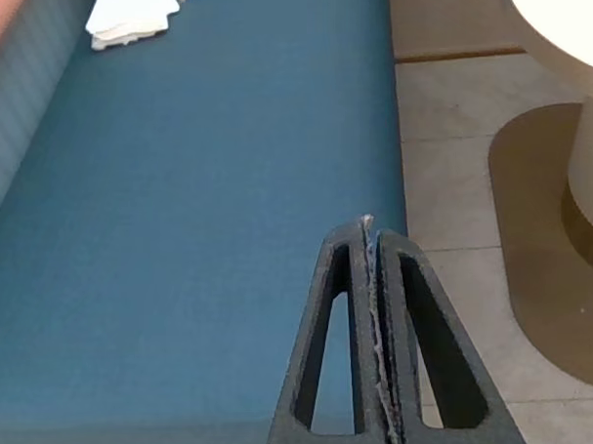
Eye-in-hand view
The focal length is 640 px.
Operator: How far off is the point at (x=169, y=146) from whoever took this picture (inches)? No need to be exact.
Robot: I'd say 34 inches.
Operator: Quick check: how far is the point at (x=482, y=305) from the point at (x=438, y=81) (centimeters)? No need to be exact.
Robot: I get 64 centimeters.
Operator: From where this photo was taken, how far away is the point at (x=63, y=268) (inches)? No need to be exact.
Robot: It's roughly 29 inches from the lens.
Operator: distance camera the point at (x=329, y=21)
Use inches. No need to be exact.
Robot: It's about 39 inches away.
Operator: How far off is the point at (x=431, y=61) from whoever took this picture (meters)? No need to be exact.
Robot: Somewhere near 1.57 meters.
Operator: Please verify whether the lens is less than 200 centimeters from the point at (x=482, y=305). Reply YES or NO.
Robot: YES.
